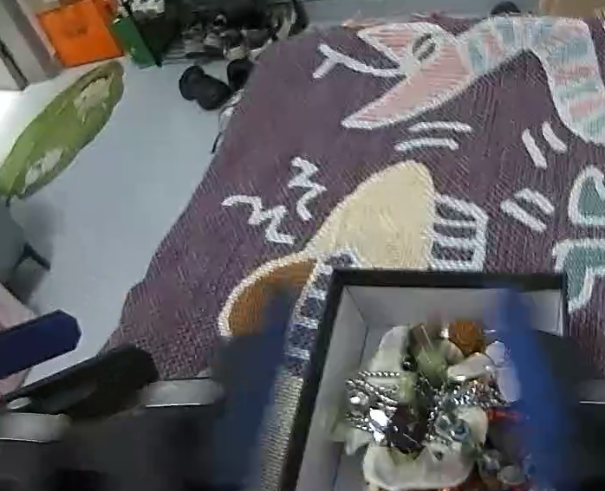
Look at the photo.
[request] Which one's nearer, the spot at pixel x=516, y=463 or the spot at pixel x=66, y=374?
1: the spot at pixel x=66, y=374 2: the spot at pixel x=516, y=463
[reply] 1
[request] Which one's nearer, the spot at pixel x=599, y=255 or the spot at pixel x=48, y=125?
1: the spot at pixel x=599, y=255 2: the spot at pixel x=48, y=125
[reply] 1
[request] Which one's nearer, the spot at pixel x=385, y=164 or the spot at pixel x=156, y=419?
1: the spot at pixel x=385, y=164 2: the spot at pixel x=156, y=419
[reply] 2
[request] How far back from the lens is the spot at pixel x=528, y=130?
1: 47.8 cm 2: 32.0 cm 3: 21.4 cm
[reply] 2
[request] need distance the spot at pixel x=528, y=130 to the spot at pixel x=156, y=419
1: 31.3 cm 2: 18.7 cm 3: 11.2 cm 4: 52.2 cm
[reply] 1
